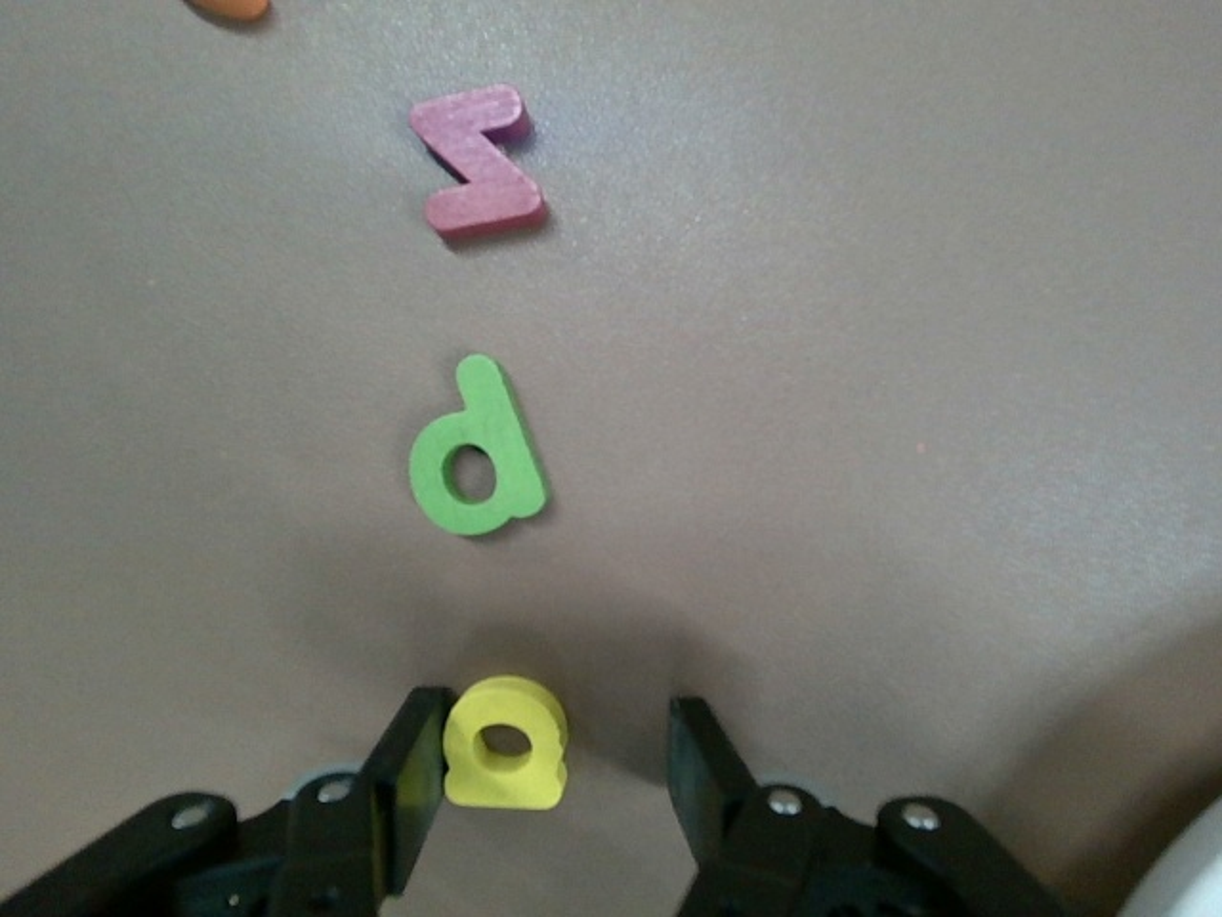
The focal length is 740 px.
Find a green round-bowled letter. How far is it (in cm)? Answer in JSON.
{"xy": [489, 425], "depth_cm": 14.2}
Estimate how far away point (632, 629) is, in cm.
15.1
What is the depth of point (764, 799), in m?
0.11
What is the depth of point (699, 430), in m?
0.15
